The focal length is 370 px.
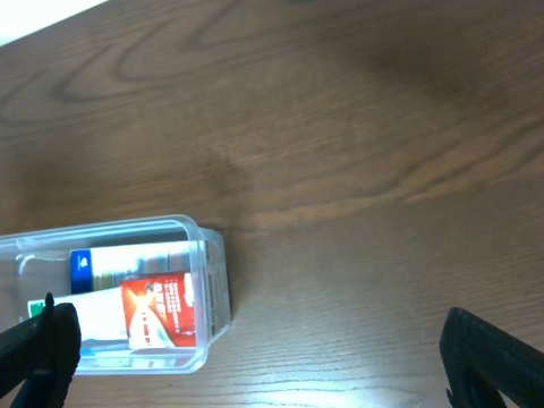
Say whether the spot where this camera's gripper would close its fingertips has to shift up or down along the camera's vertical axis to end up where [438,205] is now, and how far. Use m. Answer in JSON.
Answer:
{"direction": "up", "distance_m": 0.033}

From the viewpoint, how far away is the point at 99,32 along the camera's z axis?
0.47 meters

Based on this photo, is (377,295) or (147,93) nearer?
(377,295)

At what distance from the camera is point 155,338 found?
337 mm

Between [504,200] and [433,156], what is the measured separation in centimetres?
7.4

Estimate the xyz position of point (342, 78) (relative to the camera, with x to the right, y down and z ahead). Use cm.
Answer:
(7.5, -13.2, 39.0)

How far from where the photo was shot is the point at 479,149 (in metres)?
0.35

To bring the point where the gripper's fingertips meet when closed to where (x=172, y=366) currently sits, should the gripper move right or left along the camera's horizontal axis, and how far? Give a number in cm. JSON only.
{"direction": "left", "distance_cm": 8.6}

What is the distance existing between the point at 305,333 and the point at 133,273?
0.19 m

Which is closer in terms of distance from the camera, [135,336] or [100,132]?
[135,336]

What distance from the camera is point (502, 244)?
341 mm

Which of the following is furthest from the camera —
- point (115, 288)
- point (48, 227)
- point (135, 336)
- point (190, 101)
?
point (48, 227)

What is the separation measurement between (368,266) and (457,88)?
19.4cm

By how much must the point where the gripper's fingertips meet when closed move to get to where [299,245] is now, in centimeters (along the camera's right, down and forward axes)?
(3.2, 0.8, 28.9)

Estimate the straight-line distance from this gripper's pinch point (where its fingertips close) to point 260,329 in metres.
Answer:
0.31

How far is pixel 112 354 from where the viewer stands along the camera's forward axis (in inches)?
13.77

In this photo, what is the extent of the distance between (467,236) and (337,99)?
186 mm

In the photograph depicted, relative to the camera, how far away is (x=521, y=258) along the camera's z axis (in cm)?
33.6

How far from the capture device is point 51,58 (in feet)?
1.59

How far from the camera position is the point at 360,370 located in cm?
35.9

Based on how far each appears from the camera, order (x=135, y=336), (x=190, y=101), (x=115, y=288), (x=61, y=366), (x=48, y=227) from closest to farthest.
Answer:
(x=61, y=366) → (x=135, y=336) → (x=115, y=288) → (x=190, y=101) → (x=48, y=227)

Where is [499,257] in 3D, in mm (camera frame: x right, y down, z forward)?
(207, 49, 340)

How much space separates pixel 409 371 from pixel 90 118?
0.46 meters

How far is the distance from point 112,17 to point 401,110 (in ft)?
1.25

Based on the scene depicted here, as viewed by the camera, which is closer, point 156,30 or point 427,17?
point 427,17

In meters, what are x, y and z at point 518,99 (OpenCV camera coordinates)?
(0.231, -0.098, 0.349)

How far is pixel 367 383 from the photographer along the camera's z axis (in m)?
0.36
